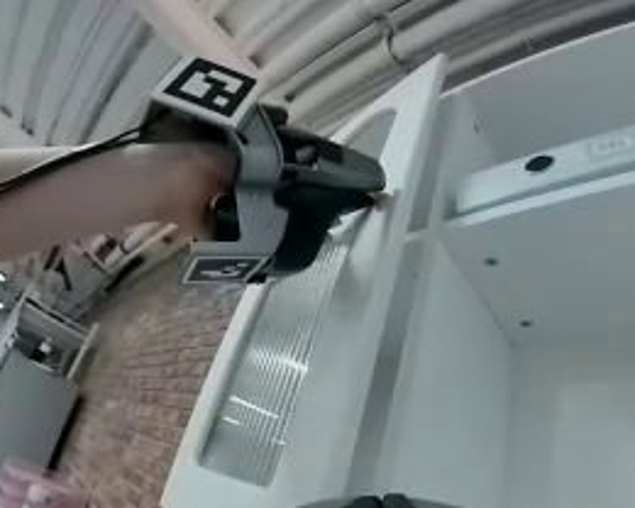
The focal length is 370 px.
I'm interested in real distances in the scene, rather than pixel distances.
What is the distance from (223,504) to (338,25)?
50.98 inches

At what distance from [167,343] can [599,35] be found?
1853mm

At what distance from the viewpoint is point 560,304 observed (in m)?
0.38

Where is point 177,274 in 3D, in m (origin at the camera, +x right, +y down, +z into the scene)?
(-0.884, 0.117, 2.305)

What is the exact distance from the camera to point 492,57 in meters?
1.04

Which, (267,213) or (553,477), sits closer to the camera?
(267,213)

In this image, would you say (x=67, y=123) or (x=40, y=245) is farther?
(x=67, y=123)

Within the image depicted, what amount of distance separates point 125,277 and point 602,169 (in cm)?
396.5

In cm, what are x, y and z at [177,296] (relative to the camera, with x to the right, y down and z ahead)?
(-77.5, 22.1, 200.5)

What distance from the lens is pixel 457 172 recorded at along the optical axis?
44.9 centimetres

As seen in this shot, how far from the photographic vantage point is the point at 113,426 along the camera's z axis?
5.398 ft

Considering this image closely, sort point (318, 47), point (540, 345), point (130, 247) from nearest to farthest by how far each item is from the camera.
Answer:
point (540, 345), point (318, 47), point (130, 247)

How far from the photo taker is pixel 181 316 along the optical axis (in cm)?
176.4

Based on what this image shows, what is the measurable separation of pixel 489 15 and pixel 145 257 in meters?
3.11

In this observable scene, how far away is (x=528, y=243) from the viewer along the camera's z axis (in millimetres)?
330

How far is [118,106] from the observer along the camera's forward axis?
2.31 meters

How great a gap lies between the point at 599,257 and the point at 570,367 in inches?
7.35

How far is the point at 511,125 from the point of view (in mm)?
553

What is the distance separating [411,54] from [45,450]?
9.940ft

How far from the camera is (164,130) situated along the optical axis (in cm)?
27.0

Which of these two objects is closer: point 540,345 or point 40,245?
point 40,245

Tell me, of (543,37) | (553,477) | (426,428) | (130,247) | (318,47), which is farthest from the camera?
(130,247)

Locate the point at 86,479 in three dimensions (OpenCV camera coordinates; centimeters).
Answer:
(-120.0, 107.3, 153.3)
